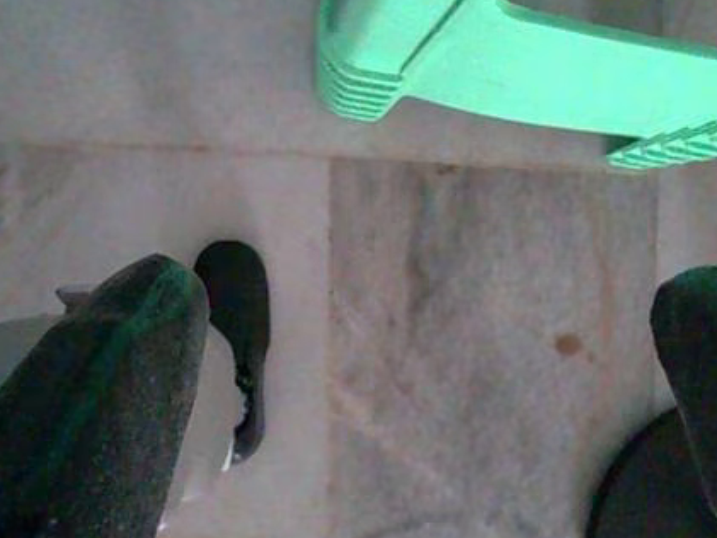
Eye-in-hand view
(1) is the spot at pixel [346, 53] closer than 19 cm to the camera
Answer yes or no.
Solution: No
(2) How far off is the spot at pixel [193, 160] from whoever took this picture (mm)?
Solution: Approx. 636 mm
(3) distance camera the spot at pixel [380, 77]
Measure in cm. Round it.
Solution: Approx. 43 cm
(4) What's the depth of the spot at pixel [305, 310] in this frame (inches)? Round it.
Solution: Approx. 26 in
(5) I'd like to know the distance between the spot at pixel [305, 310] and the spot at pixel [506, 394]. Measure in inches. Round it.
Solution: Approx. 8 in
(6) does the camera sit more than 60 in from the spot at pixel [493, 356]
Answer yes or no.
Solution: No
